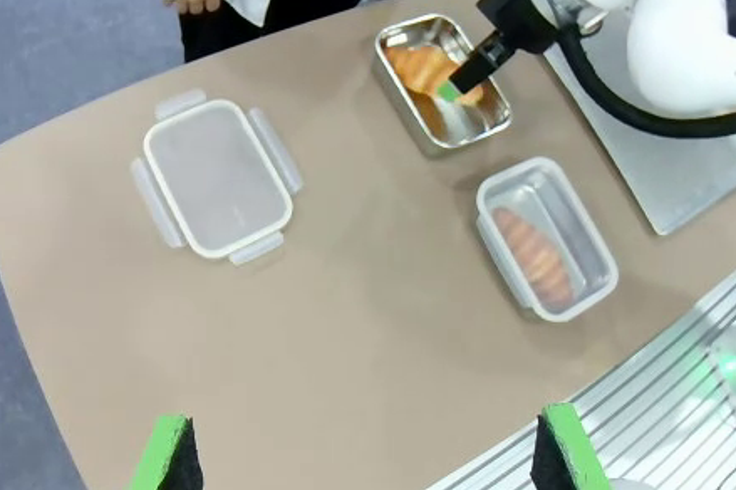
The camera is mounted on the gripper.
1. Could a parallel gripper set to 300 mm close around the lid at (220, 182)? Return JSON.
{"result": true}
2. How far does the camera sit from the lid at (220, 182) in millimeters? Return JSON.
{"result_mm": 699}
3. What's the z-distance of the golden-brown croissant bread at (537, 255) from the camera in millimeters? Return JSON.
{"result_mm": 727}
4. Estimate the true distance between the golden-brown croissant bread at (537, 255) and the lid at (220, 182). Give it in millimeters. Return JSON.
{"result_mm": 392}
